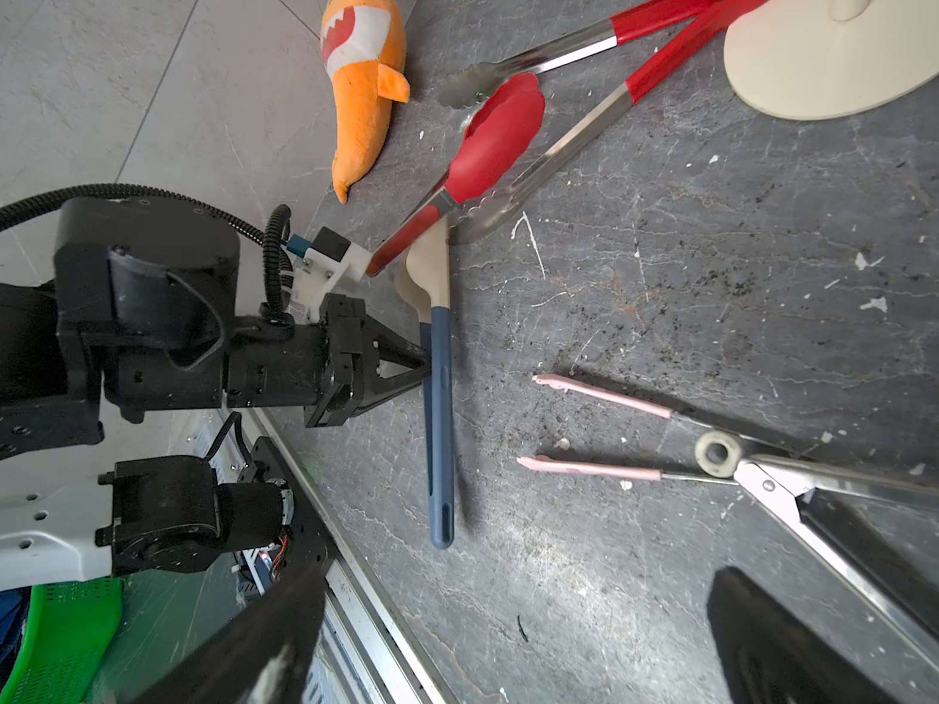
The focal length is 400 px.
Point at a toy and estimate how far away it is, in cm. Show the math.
Location: (362, 25)
Opposite edges: (335, 101), (409, 96)
Apparent size = √((409 - 335)² + (101 - 96)²) = 74 px
Real size ≈ 8.4 cm
Depth = focal length × real size / apparent size = 400 × 8.4 / 74 = 45.4 cm
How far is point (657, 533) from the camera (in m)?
0.247
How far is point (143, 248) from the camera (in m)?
0.186
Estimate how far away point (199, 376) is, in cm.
23.7
